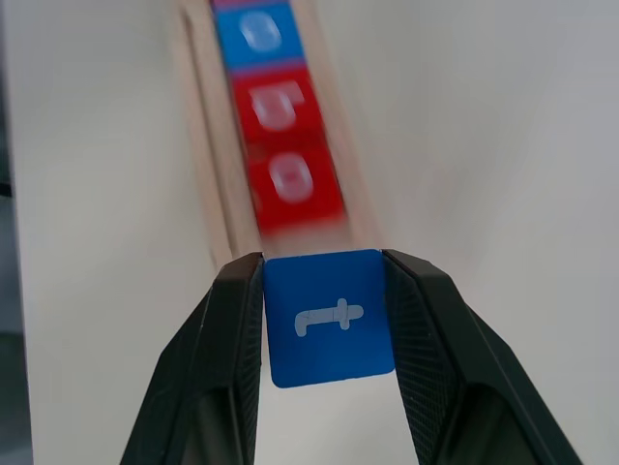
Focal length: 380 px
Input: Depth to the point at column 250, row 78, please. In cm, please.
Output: 15.8 cm
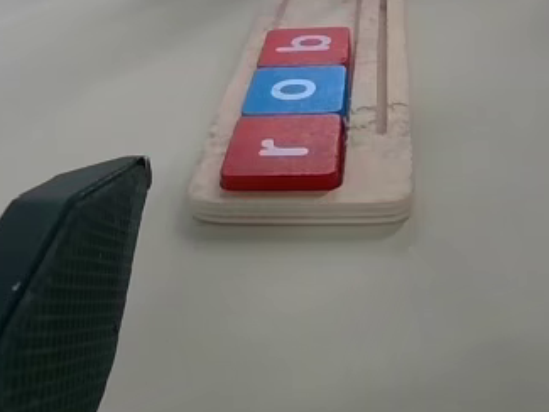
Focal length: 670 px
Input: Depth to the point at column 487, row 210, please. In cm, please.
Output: 16.5 cm
